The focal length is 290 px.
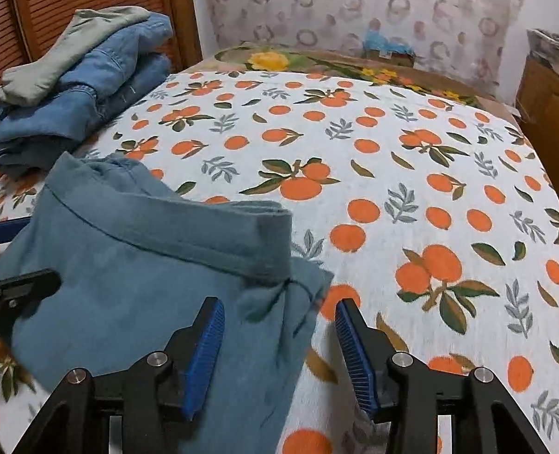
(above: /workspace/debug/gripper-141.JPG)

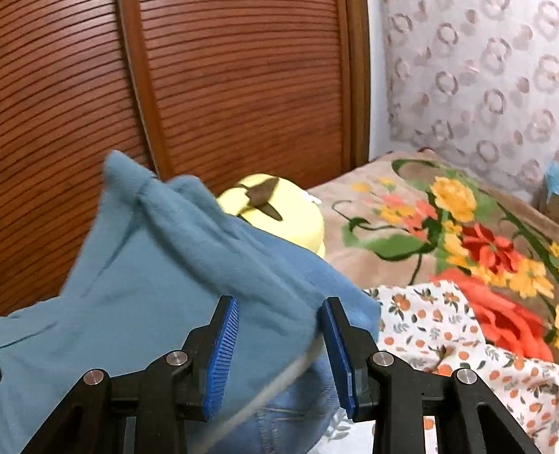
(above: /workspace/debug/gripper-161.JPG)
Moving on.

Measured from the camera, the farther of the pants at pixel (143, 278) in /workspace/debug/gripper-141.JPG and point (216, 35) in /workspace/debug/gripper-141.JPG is point (216, 35) in /workspace/debug/gripper-141.JPG.
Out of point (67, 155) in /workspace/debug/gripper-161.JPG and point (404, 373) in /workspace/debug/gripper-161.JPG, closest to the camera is point (404, 373) in /workspace/debug/gripper-161.JPG.
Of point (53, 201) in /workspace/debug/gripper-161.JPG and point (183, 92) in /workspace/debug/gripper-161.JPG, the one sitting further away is point (183, 92) in /workspace/debug/gripper-161.JPG.
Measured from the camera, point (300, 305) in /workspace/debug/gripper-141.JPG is 129 millimeters away.
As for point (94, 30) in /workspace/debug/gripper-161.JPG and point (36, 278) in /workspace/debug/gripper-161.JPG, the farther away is point (36, 278) in /workspace/debug/gripper-161.JPG.
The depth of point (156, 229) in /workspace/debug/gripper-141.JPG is 149 millimeters.
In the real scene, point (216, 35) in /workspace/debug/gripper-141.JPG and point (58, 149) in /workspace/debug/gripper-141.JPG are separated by 2246 millimeters, point to point.
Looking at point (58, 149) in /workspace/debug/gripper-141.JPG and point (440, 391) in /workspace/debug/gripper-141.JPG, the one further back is point (58, 149) in /workspace/debug/gripper-141.JPG.
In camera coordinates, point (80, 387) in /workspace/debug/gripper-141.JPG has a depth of 59 millimeters.
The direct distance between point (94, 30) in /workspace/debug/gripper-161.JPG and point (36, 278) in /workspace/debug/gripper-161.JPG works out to 639 millimeters.
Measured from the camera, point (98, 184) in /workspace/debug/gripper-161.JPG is 634 millimeters away.
